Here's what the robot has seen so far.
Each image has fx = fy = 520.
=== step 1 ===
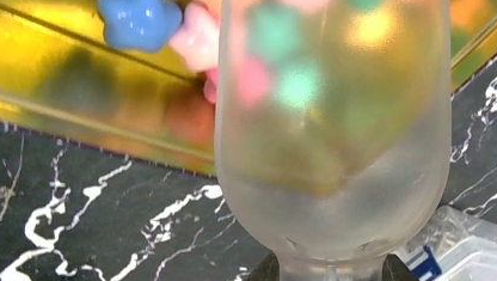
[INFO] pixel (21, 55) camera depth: 150 mm
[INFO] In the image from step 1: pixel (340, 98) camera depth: 111 mm
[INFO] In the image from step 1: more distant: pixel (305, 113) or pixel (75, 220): pixel (75, 220)
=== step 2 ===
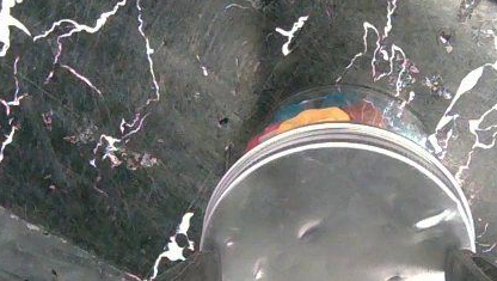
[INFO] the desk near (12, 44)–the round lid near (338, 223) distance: 147 mm
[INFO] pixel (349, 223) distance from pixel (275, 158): 28 mm
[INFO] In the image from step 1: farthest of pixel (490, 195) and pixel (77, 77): pixel (490, 195)
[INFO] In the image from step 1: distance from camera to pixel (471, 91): 266 mm
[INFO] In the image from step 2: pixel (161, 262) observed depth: 238 mm
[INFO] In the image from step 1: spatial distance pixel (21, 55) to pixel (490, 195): 331 mm
